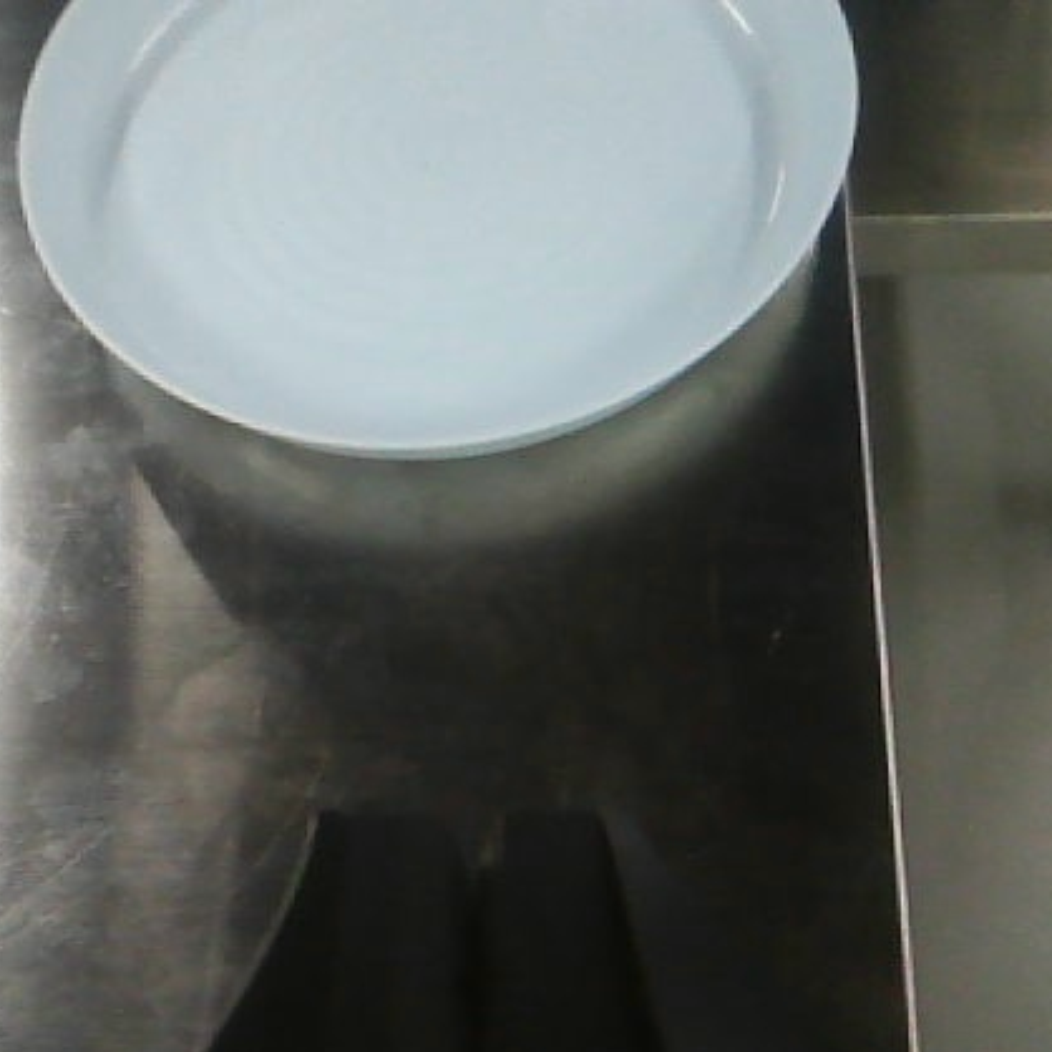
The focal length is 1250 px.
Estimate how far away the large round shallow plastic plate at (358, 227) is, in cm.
26.5
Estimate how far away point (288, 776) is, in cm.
24.0
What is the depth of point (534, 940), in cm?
9.2
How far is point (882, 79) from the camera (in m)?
0.814
